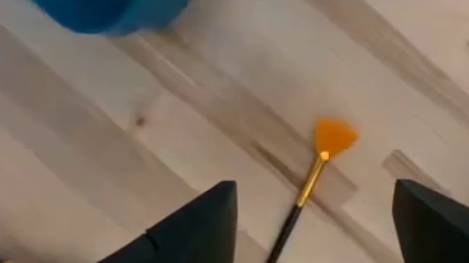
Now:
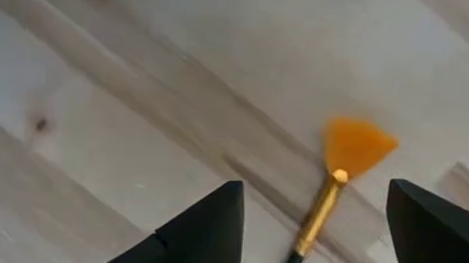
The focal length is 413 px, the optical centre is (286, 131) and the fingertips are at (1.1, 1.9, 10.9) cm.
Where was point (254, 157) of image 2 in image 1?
[272, 144]
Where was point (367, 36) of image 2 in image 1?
[340, 71]
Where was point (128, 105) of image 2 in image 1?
[197, 110]
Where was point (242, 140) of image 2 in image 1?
[265, 134]
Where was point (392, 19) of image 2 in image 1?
[354, 62]
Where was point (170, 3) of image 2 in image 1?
[226, 50]
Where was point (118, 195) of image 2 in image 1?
[184, 167]
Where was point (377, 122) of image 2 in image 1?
[346, 121]
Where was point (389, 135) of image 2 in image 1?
[354, 130]
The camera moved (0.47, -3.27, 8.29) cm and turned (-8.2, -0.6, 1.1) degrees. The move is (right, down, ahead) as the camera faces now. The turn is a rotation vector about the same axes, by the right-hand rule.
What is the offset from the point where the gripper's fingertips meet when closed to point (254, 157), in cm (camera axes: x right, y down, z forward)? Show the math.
Same point in image 1: (272, 144)
Lens distortion: small
With the camera's turn undone = (272, 144) rotated by (8.2, 0.6, -1.1) degrees = (276, 85)
Parallax in y = 85 - 157 = -72 px
Pixels from centre = 85 - 131 = -46 px
Depth = (focal length · move down - pixels from centre · move ahead) / parallax = (413 · (-3.27) - (-46) · 8.29) / (-72) = (-1350.51 - (-381.34)) / (-72) = -969.17 / (-72) = 13.5 cm
Right of the camera = (x - centre x) · depth / focal length = (254 - 286) · 13.5 / 413 = -1.0 cm
Down from the camera = (y - centre y) · depth / focal length = (157 - 131) · 13.5 / 413 = 0.8 cm
Offset = (right, down, depth) - fingertips = (-1.0, 0.8, 13.5) - (1.1, 1.9, 10.9) = (-2.1, -1.1, 2.6) cm
Is that point where the fingertips would close? no
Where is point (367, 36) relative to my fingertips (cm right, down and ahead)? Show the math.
Same point in image 1: (340, 71)
Lens distortion: small
With the camera's turn undone = (340, 71) rotated by (8.2, 0.6, -1.1) degrees = (344, 8)
Parallax in y = 8 - 36 = -28 px
Pixels from centre = 8 - 131 = -123 px
Depth = (focal length · move down - pixels from centre · move ahead) / parallax = (413 · (-3.27) - (-123) · 8.29) / (-28) = (-1350.51 - (-1019.67)) / (-28) = -330.84 / (-28) = 11.8 cm
Right of the camera = (x - centre x) · depth / focal length = (367 - 286) · 11.8 / 413 = 2.3 cm
Down from the camera = (y - centre y) · depth / focal length = (36 - 131) · 11.8 / 413 = -2.7 cm
Offset = (right, down, depth) - fingertips = (2.3, -2.7, 11.8) - (1.1, 1.9, 10.9) = (1.2, -4.6, 0.9) cm
Is that point where the fingertips would close? no
